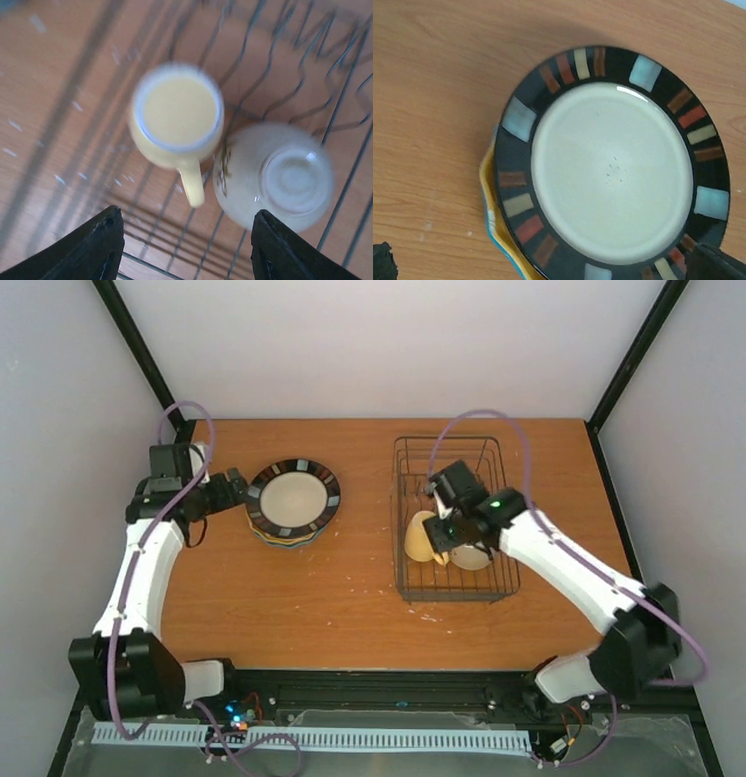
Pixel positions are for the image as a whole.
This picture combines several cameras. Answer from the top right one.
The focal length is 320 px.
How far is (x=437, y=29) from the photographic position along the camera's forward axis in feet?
1.05

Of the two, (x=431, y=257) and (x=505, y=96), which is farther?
(x=505, y=96)

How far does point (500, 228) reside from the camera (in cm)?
24.1

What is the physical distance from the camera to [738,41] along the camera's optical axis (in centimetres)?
48.2

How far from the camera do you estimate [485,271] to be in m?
0.27

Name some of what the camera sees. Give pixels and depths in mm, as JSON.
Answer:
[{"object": "stacked plates", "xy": [611, 171], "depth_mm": 286}]

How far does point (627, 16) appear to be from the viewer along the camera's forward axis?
417mm

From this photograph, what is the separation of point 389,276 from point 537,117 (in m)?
0.19

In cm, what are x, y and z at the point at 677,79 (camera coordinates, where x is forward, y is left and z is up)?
(31.8, -11.3, 5.9)

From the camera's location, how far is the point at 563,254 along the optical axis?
241 mm

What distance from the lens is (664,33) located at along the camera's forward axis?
434mm

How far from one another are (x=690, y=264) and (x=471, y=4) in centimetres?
33.5

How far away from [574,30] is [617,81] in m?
0.11

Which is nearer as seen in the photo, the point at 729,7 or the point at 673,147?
the point at 673,147

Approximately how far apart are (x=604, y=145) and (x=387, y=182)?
192 mm

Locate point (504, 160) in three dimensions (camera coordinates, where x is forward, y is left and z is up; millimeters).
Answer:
(236, 41, -15)

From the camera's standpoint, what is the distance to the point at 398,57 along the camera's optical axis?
0.975ft

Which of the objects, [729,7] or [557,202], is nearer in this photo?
[557,202]
